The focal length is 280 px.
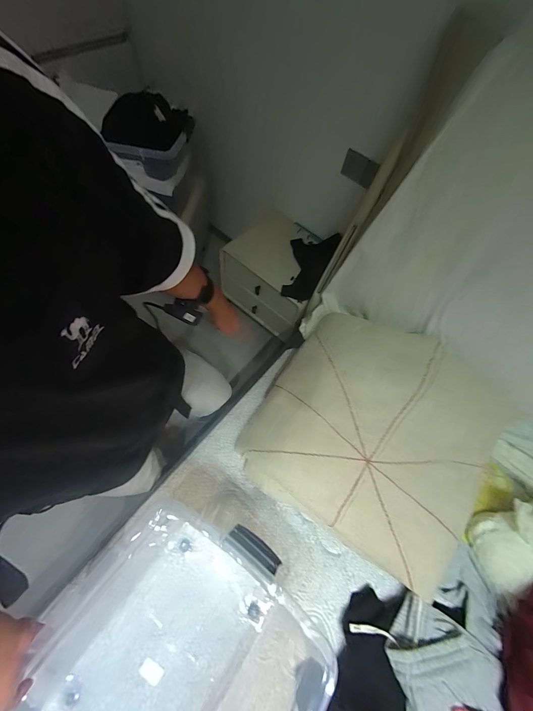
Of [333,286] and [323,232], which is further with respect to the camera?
[323,232]

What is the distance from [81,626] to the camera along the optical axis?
2.208 feet

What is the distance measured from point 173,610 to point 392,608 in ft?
1.878

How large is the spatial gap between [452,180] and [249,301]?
3.058 ft

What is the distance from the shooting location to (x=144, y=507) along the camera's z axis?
0.795m

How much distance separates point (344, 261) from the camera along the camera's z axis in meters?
1.010

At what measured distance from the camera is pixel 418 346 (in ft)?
2.735

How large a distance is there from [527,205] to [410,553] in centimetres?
89.1

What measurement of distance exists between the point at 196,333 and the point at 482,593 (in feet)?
4.753

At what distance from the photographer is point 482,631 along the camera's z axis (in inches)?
28.48

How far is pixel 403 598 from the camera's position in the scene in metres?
0.759

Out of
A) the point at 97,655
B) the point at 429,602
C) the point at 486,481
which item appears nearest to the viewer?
the point at 97,655

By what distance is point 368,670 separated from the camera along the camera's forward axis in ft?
2.183

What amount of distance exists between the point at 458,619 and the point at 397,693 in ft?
0.776

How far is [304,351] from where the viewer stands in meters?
0.957

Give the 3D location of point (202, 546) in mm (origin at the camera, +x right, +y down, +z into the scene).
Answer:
(-175, 518, 768)

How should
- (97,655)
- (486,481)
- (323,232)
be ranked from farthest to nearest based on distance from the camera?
(323,232)
(486,481)
(97,655)

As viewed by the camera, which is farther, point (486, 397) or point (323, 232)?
point (323, 232)

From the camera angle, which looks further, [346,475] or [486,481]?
[486,481]

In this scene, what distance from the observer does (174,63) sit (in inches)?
42.21

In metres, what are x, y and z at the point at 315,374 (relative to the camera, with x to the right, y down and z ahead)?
(0.150, 0.058, 0.863)

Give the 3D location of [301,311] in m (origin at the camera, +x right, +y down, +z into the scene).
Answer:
(0.149, -0.186, 1.200)

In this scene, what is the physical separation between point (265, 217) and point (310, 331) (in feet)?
2.498
